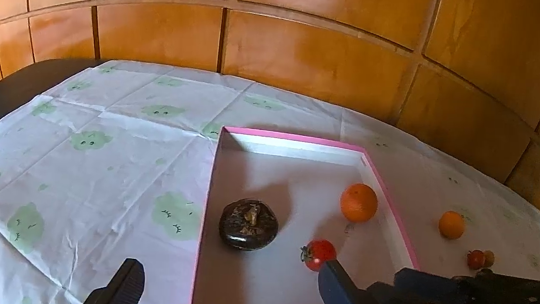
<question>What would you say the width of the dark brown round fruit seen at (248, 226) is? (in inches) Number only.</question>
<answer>1.9</answer>
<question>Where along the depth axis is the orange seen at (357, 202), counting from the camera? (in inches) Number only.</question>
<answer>9.3</answer>
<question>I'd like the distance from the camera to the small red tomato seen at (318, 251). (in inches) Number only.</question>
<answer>7.8</answer>
